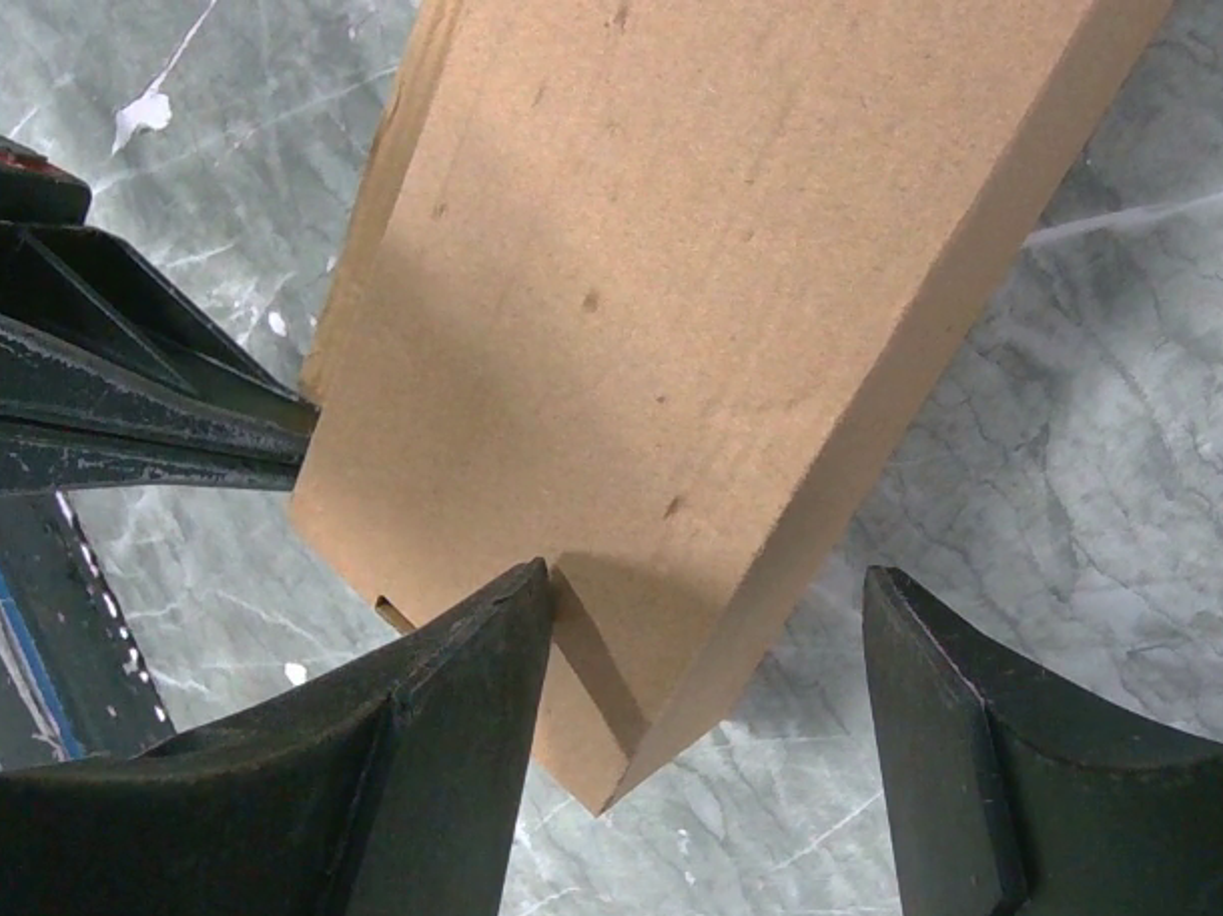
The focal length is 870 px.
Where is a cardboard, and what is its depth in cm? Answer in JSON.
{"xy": [724, 195], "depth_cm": 12.7}
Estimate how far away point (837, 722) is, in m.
0.19
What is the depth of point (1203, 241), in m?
0.15
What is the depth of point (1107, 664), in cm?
16.2
